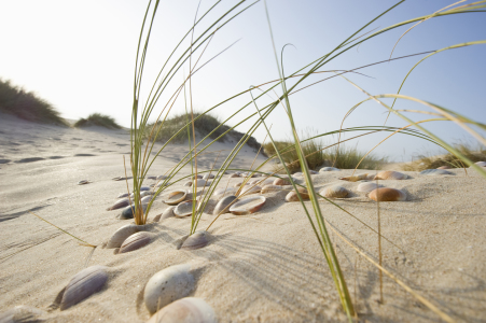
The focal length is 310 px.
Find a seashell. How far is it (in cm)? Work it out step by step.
Pixel: (167, 286)
Edge pixels: (146, 303), (190, 268)
Size in the image = sqrt((190 - 146)^2 + (303 - 268)^2) = 56 px
Physical size ≈ 4.8 cm
Distance from the camera = focal length * physical size / size in the image = 310 * 4.8 / 56 = 26.6 cm
